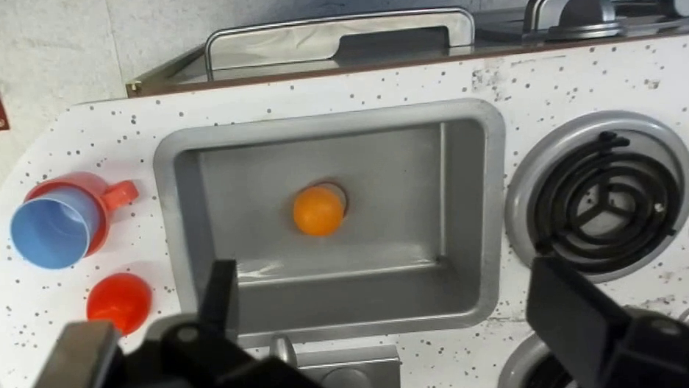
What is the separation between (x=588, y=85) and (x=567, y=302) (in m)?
0.29

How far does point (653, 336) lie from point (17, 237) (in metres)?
0.31

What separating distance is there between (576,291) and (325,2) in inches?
32.53

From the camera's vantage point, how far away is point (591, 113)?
399 mm

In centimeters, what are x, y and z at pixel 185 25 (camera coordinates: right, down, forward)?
(-26.1, -27.6, 87.6)

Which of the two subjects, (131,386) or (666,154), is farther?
(666,154)

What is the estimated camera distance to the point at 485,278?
426 millimetres

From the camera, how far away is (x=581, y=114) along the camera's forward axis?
1.308 ft

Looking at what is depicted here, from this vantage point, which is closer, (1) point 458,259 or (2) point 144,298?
(2) point 144,298

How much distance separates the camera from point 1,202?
0.37 meters

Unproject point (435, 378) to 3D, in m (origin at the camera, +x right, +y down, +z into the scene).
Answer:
(0.076, 0.156, 0.458)

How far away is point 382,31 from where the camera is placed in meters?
0.48

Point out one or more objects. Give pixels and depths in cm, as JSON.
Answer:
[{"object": "sink", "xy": [382, 165], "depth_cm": 46.7}]

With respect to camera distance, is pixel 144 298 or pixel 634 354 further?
pixel 144 298

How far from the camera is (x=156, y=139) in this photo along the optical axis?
1.229 ft

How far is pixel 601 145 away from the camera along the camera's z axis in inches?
15.62

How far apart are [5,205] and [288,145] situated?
0.22 metres

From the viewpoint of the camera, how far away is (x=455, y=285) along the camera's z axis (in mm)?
459
